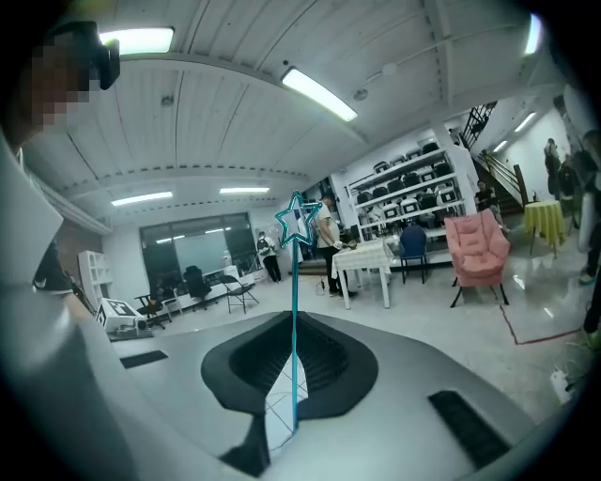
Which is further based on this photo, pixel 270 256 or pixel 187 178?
pixel 270 256

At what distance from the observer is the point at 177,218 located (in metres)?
3.439

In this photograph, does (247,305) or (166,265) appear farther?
(166,265)

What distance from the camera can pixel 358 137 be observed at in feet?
7.449

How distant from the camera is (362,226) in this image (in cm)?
271.4

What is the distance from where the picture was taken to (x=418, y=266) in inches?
81.88

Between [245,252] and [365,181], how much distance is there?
163.13 inches

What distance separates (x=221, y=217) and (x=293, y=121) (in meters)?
3.776

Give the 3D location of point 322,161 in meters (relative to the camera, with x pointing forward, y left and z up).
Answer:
(3.297, -0.602, 2.010)

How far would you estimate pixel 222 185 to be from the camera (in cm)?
319.5

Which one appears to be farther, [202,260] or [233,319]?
[202,260]

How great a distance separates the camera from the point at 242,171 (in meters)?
2.801

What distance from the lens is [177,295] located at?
3.127m

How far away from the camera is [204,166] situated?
226.6cm

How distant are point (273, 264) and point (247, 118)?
11.429 feet

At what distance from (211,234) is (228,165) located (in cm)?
251.2

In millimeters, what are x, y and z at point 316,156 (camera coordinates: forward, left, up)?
(3050, -429, 1983)

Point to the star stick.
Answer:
(293, 358)
